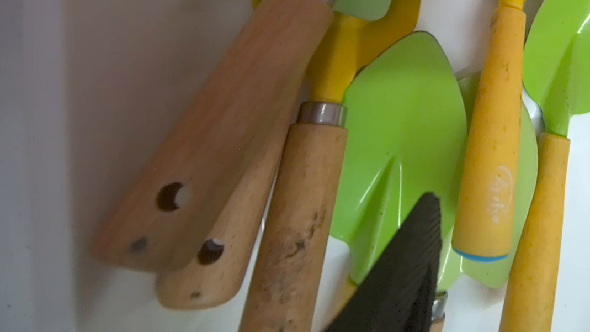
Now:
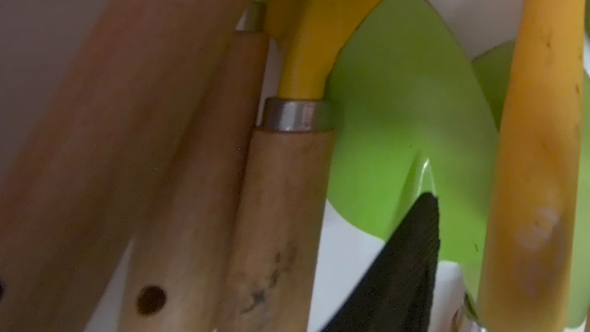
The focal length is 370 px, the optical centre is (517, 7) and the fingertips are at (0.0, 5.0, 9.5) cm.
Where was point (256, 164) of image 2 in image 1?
[301, 147]
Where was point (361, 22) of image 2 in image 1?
[382, 52]
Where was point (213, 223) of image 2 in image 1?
[262, 192]
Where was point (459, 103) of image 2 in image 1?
[440, 110]
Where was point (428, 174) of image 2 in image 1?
[399, 171]
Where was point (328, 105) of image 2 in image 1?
[344, 110]
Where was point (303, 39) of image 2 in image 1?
[334, 61]
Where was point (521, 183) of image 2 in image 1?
[490, 150]
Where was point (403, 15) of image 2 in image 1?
[421, 47]
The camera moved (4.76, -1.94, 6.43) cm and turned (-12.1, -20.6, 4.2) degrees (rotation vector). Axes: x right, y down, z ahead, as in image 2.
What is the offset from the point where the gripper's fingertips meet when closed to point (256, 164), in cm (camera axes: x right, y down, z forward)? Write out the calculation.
Match in image 1: (301, 147)
Lens distortion: small
With the camera's turn undone = (301, 147) rotated by (12.1, 20.6, -4.2) degrees = (467, 60)
Disparity in x = 467 - 256 = 211 px
Pixels from centre = 467 - 517 = -50 px
Depth = (focal length * move right - pixels from centre * move ahead) / disparity = (370 * 4.76 - (-50) * 6.43) / 211 = (1761.2 - (-321.5)) / 211 = 2082.7 / 211 = 9.9 cm
Right of the camera ≈ -7.0 cm
Down from the camera ≈ 3.9 cm
Offset = (right, down, depth) - fingertips = (-7.0, 3.9, 9.9) - (0.0, 5.0, 9.5) = (-7.0, -1.1, 0.4) cm
Is that point where the fingertips would close? no
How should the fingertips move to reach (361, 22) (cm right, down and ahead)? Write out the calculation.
Match in image 1: (382, 52)
Lens distortion: small
With the camera's turn undone = (382, 52) rotated by (12.1, 20.6, -4.2) degrees = (522, -23)
Disparity in x = 522 - 361 = 161 px
Pixels from centre = 522 - 517 = 5 px
Depth = (focal length * move right - pixels from centre * move ahead) / disparity = (370 * 4.76 - 5 * 6.43) / 161 = (1761.2 - 32.15) / 161 = 1729.05 / 161 = 10.7 cm
Right of the camera = (x - centre x) * depth / focal length = (361 - 517) * 10.7 / 370 = -4.5 cm
Down from the camera = (y - centre y) * depth / focal length = (22 - 7) * 10.7 / 370 = 0.4 cm
Offset = (right, down, depth) - fingertips = (-4.5, 0.4, 10.7) - (0.0, 5.0, 9.5) = (-4.5, -4.6, 1.2) cm
Is that point where the fingertips would close? no
